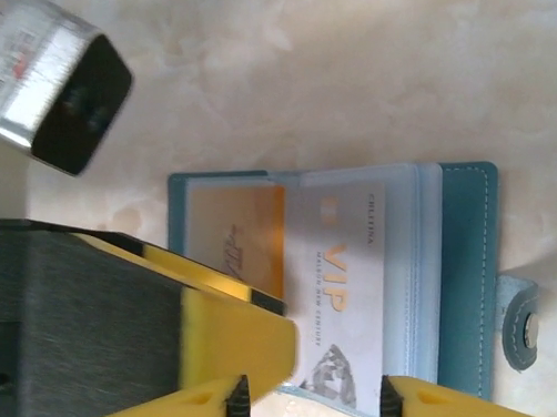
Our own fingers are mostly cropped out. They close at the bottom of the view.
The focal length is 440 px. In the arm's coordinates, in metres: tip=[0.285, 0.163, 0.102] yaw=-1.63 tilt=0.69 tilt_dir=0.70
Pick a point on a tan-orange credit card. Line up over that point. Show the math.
Tan-orange credit card: pixel (235, 222)
Spot straight below the gripper: (409, 338)
Error right in the image ≈ -0.090 m
Error up in the image ≈ 0.044 m
Image right, in the arm's axes = (cos(yaw), sin(yaw)) = (cos(-1.63), sin(-1.63)) = (-0.059, -0.998)
Image up, in the arm's axes = (-sin(yaw), cos(yaw)) = (0.998, -0.059)
Move = error right × image right + error up × image up = -0.090 × (-0.059, -0.998) + 0.044 × (0.998, -0.059) = (0.049, 0.087) m
Target = tip + move = (0.285, 0.163) + (0.049, 0.087) = (0.334, 0.250) m
Length of the move = √(0.049² + 0.087²) = 0.100 m
Lined up before the move (within 0.02 m)? 0.100 ≥ 0.02, so no
